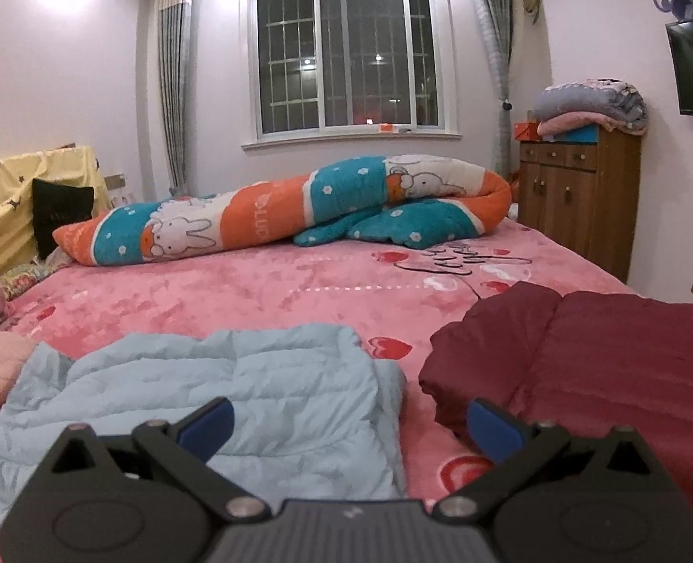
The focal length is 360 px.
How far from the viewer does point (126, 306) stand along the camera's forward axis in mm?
626

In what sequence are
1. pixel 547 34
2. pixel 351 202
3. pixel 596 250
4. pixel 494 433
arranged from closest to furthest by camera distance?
pixel 494 433 → pixel 351 202 → pixel 596 250 → pixel 547 34

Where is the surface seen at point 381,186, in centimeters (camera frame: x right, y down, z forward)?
(8.7, -23.9, 88.3)

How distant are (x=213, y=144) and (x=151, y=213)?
5.023 ft

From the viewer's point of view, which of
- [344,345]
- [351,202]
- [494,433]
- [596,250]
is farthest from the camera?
[596,250]

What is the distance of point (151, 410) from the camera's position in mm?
270

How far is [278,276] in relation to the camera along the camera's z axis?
0.69 meters

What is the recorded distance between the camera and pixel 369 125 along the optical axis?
2315 mm

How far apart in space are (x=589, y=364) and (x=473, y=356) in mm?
105

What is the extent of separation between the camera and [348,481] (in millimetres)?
218

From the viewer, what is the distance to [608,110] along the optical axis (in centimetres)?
107.5

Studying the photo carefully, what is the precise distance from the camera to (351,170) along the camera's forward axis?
901 mm

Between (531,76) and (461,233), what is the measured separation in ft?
6.30

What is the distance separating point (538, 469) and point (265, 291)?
1.953 feet

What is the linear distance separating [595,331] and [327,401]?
0.866 feet

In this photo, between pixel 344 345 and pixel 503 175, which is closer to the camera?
pixel 344 345

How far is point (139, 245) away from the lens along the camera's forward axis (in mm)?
911

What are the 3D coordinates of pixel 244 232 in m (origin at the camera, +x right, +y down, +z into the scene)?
(-0.263, -0.128, 0.901)

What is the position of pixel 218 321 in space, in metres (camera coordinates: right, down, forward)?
(-0.202, 0.061, 0.539)

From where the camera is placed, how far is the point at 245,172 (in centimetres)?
232.8

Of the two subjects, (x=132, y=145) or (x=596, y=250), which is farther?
(x=132, y=145)

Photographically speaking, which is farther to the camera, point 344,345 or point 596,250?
point 596,250

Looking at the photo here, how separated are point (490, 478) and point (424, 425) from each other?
0.27 m
